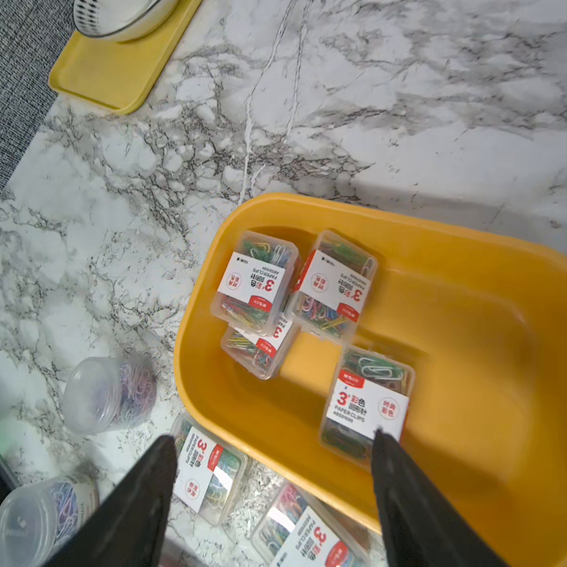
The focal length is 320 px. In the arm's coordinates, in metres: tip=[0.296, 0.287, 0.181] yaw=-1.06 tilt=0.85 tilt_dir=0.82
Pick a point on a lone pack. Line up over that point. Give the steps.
Lone pack: pixel (365, 392)
Where the gripper would land: (342, 422)
Gap right in the image ~ 0.017 m
Gap up in the image ~ 0.018 m
Image right, in the arm's axes = (cos(yaw), sin(yaw)) = (cos(-1.06), sin(-1.06)) = (0.489, -0.872)
Image up, in the arm's axes = (-sin(yaw), cos(yaw)) = (0.872, 0.489)
Move = gap right * image right + gap up * image up = 0.017 * (0.489, -0.872) + 0.018 * (0.872, 0.489) = (0.024, -0.006) m
Goal = tip + move = (0.296, 0.287) + (0.024, -0.006) = (0.320, 0.281) m
Length of the move = sqrt(0.024**2 + (-0.006)**2) = 0.025 m
Lined up before moving (within 0.02 m)? 0.025 >= 0.02, so no
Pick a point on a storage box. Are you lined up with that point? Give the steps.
Storage box: pixel (545, 392)
Where the gripper would land: (342, 422)
Gap right in the image ~ 0.123 m
Gap up in the image ~ 0.018 m
Image right, in the arm's axes = (cos(yaw), sin(yaw)) = (cos(-1.06), sin(-1.06)) = (0.489, -0.872)
Image up, in the arm's axes = (-sin(yaw), cos(yaw)) = (0.872, 0.489)
Move = gap right * image right + gap up * image up = 0.123 * (0.489, -0.872) + 0.018 * (0.872, 0.489) = (0.076, -0.098) m
Goal = tip + move = (0.296, 0.287) + (0.076, -0.098) = (0.372, 0.189) m
Length of the move = sqrt(0.076**2 + (-0.098)**2) = 0.124 m
Lined up (within 0.02 m)? 0.124 >= 0.02, so no
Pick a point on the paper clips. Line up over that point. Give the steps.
Paper clips: pixel (333, 286)
Where the gripper would land: (342, 422)
Gap right in the image ~ 0.001 m
Gap up in the image ~ 0.087 m
Image right, in the arm's axes = (cos(yaw), sin(yaw)) = (cos(-1.06), sin(-1.06)) = (0.489, -0.872)
Image up, in the arm's axes = (-sin(yaw), cos(yaw)) = (0.872, 0.489)
Move = gap right * image right + gap up * image up = 0.001 * (0.489, -0.872) + 0.087 * (0.872, 0.489) = (0.076, 0.042) m
Goal = tip + move = (0.296, 0.287) + (0.076, 0.042) = (0.372, 0.329) m
Length of the move = sqrt(0.076**2 + 0.042**2) = 0.087 m
Lined up before moving (within 0.02 m)? 0.087 >= 0.02, so no
